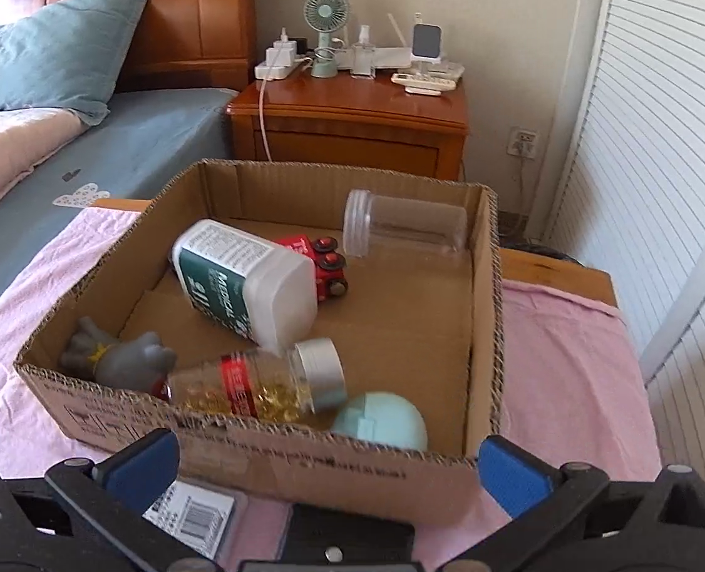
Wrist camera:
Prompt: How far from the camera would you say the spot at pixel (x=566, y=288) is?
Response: 38.1 cm

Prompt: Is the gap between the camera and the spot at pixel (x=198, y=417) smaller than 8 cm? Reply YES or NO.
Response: NO

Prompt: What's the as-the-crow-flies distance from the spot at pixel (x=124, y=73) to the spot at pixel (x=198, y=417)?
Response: 116.4 cm

